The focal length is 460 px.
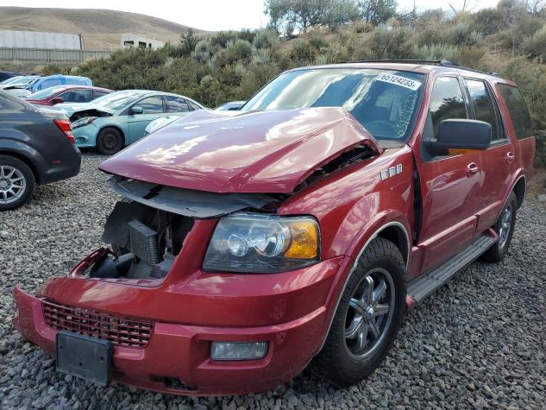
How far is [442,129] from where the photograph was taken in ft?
9.52

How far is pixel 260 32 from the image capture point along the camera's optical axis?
23694mm

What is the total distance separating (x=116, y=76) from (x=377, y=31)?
1332 cm

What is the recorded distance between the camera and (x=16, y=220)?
523cm

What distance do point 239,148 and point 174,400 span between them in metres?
1.33

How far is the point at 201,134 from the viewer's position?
262 centimetres

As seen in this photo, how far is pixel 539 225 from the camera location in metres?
6.57

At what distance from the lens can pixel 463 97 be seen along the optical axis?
372 centimetres

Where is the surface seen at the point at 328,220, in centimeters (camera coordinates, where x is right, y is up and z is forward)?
(26, -7, 212)

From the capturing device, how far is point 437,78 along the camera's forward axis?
11.2 ft

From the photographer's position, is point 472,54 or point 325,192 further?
point 472,54

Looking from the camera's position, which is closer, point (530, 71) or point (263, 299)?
point (263, 299)

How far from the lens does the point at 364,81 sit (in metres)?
3.36

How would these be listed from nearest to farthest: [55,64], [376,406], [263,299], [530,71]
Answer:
[263,299] → [376,406] → [530,71] → [55,64]

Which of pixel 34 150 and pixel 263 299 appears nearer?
pixel 263 299

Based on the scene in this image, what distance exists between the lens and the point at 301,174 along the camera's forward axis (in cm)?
209

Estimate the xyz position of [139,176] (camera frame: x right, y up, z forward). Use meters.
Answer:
(-0.66, 0.14, 2.24)

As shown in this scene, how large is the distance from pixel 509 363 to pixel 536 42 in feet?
53.2

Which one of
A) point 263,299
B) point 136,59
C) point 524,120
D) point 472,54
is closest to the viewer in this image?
point 263,299

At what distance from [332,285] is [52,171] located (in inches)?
191

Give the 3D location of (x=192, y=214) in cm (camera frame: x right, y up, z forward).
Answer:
(-35, -4, 199)

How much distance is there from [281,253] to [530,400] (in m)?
1.81

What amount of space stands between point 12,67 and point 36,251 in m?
43.1
